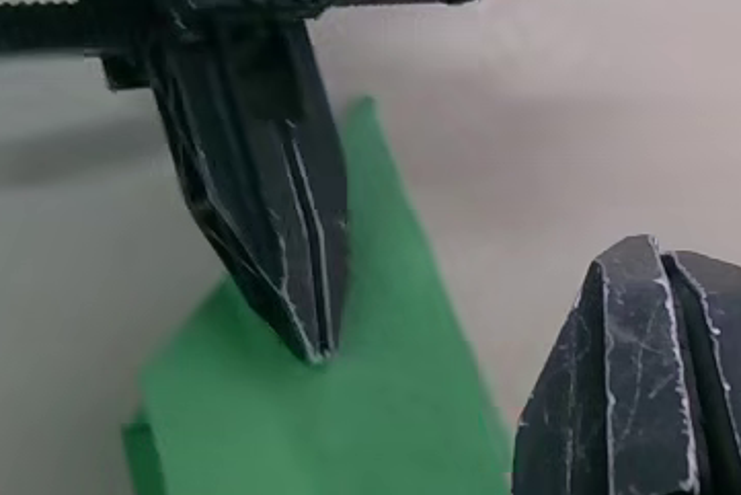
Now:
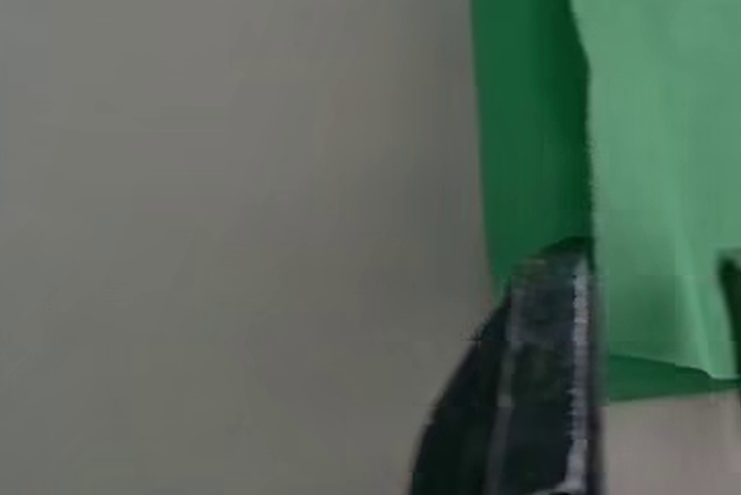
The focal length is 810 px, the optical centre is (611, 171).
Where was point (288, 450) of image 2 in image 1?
out of view
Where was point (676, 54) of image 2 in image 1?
[316, 449]
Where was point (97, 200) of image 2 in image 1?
out of view
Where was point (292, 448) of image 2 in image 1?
out of view
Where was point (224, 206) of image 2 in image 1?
out of view
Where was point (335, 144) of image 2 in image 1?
out of view
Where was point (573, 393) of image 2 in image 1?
on the gripper
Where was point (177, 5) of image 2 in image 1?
out of view
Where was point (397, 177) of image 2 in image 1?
out of view
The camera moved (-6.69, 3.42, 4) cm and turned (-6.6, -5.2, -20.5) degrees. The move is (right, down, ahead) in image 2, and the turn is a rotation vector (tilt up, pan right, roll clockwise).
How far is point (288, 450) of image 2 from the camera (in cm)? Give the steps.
In image 1: out of view, so can't triangulate
Depth by eye ≈ 8.4 cm
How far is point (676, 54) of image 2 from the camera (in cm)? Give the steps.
In image 1: (316, 449)
Lens distortion: small
With the camera's turn undone = (316, 449) rotated by (6.6, 5.2, 20.5) degrees = (344, 243)
Disparity in x = 344 - 676 = -332 px
Pixels from centre = 344 - 611 = -267 px
Depth = (focal length * move right - pixels from centre * move ahead) / disparity = (810 * (-6.69) - (-267) * 4) / (-332) = (-5418.9 - (-1068)) / (-332) = -4350.9 / (-332) = 13.1 cm
